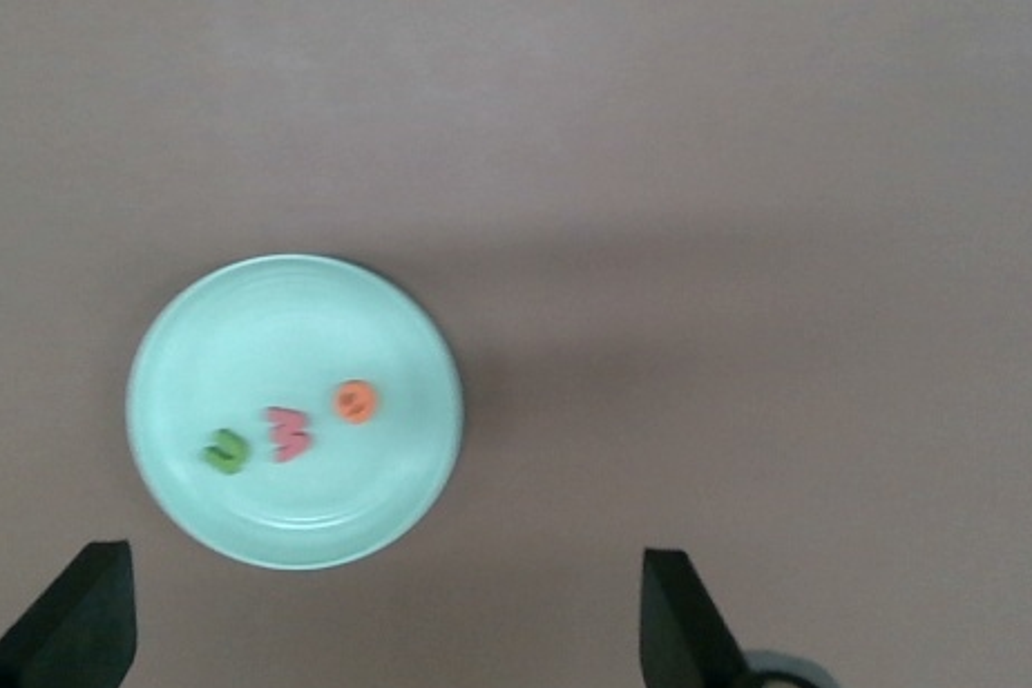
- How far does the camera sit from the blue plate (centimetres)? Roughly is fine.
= 54
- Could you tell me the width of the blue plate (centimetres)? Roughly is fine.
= 20
